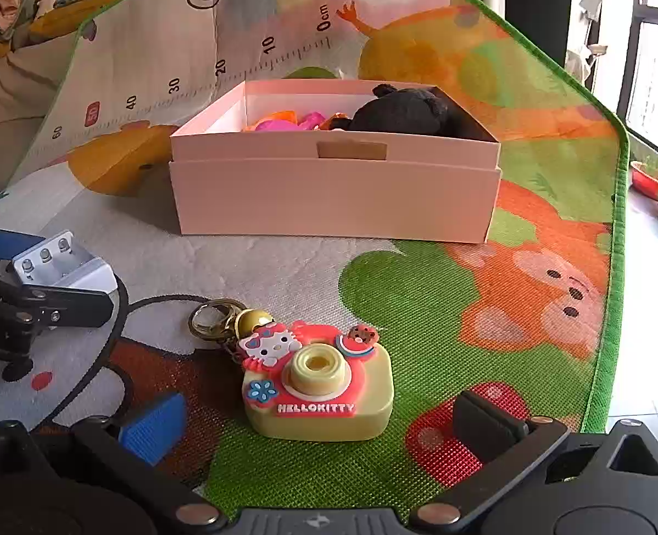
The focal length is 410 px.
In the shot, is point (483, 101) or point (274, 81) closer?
point (274, 81)

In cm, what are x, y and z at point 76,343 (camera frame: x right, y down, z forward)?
(-12.8, 3.7, 17.4)

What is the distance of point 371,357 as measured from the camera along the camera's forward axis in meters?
0.15

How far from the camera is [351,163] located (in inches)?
8.68

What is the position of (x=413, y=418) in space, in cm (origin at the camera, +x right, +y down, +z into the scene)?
(3.3, 5.7, 14.5)

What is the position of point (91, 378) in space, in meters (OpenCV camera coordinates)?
(-0.108, 0.049, 0.156)

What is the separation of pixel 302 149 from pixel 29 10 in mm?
1730

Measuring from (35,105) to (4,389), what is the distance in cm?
148.0

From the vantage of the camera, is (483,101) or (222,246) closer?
(222,246)

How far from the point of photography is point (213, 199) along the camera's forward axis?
9.30 inches

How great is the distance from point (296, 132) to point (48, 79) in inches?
56.65

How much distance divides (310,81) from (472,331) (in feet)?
0.97

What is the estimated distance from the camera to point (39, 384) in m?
0.15

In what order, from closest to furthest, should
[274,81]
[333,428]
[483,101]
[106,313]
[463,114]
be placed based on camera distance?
[333,428], [106,313], [463,114], [274,81], [483,101]

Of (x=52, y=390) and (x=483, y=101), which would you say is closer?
(x=52, y=390)

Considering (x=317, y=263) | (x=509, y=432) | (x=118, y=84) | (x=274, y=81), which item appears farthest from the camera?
(x=118, y=84)

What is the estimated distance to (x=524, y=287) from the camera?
210 mm

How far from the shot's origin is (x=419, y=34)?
1.532 feet

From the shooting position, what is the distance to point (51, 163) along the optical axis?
37.0 cm

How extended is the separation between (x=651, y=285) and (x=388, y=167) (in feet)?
4.67

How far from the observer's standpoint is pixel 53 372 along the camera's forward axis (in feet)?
0.51

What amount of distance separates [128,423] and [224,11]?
0.71 meters

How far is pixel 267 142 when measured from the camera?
8.53 inches
